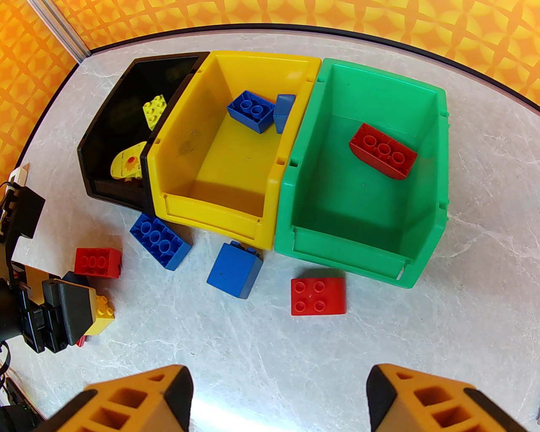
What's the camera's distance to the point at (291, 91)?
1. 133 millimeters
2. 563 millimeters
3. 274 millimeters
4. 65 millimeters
3
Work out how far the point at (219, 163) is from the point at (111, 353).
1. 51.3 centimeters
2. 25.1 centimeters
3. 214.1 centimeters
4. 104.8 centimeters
2
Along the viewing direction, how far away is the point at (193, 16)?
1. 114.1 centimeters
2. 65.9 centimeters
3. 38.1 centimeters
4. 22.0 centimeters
3
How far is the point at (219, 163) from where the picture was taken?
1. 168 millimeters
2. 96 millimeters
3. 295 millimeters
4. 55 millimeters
3
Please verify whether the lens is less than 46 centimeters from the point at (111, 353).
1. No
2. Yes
2
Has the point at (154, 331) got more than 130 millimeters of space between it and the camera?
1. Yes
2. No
1
